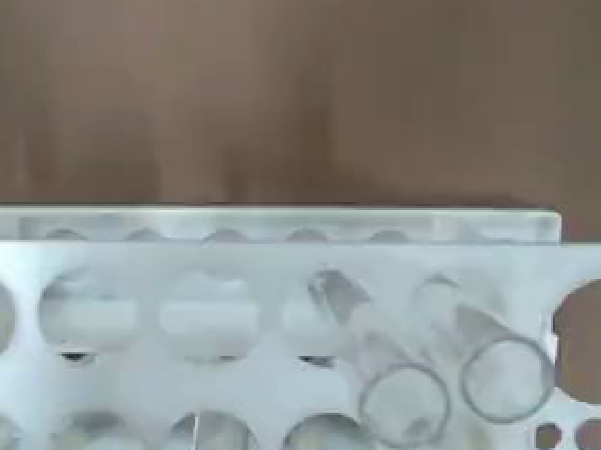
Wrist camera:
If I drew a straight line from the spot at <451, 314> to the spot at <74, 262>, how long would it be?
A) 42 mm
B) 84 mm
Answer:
B)
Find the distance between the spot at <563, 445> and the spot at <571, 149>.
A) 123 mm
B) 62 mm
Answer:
A)
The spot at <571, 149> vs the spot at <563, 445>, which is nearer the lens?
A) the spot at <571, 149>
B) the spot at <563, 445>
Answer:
B)
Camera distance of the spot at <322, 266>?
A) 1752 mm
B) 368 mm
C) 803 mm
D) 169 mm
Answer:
D)
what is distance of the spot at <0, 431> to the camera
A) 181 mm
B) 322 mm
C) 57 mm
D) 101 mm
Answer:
A)
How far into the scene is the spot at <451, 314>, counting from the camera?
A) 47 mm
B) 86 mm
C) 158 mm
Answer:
C)
